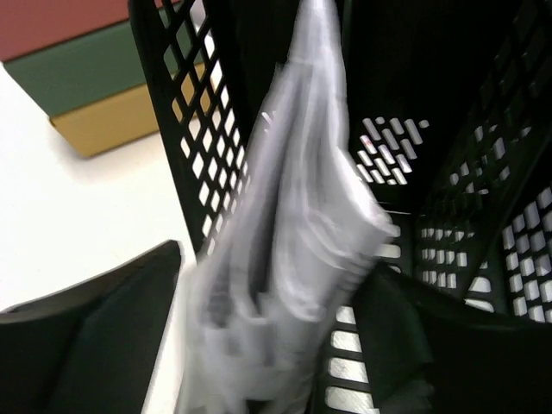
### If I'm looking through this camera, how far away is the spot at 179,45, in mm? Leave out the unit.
182

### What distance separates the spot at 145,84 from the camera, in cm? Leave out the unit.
40.7

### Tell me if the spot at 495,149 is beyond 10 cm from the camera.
yes

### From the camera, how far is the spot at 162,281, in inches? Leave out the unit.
5.0

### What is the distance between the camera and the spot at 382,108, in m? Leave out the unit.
0.249

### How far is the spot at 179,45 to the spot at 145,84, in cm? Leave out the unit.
25.7

